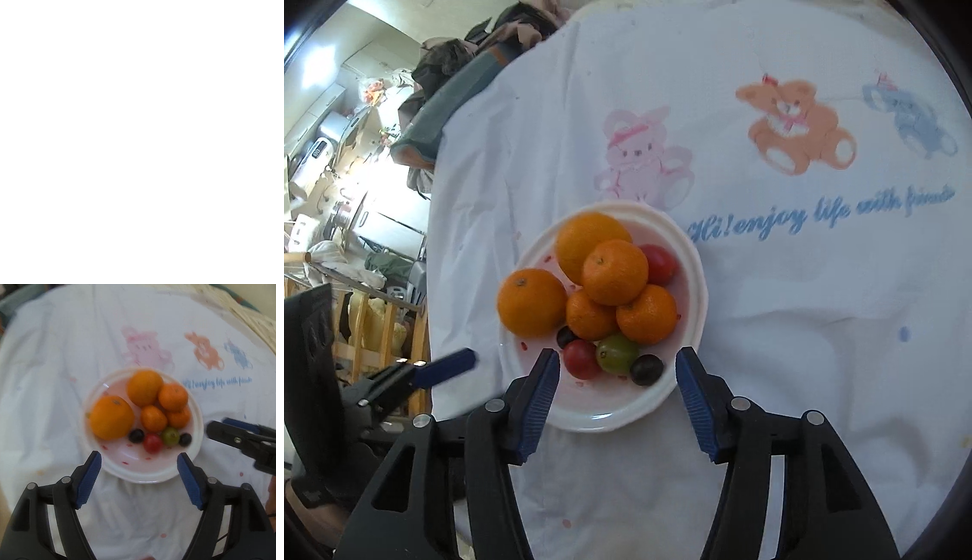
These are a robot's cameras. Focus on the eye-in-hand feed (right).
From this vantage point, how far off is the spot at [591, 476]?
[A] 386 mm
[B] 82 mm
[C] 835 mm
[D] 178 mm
[D] 178 mm
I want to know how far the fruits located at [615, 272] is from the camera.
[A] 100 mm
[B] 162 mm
[B] 162 mm
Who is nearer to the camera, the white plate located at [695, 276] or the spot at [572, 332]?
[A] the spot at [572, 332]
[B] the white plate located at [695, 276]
[B] the white plate located at [695, 276]
